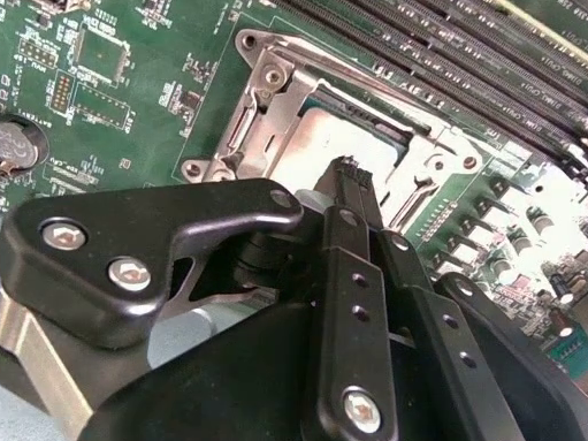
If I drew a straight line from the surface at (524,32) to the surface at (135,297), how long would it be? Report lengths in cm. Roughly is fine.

15

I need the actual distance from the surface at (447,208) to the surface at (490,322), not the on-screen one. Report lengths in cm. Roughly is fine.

8

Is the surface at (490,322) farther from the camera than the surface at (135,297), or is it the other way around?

surface at (490,322)

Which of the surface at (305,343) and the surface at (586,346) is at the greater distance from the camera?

surface at (586,346)

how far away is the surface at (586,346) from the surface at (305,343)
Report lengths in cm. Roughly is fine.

20

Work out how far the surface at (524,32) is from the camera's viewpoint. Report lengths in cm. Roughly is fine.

15

